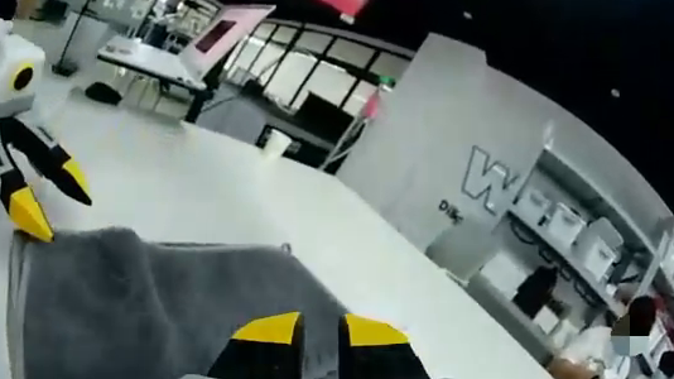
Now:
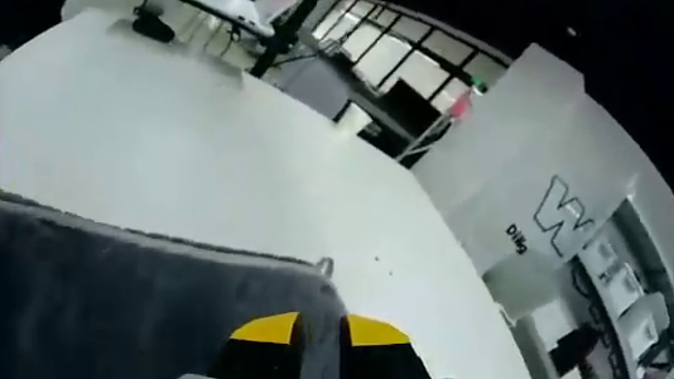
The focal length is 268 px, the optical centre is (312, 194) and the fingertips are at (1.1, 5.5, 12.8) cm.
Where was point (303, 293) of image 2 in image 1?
[285, 282]
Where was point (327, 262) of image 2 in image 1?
[286, 246]
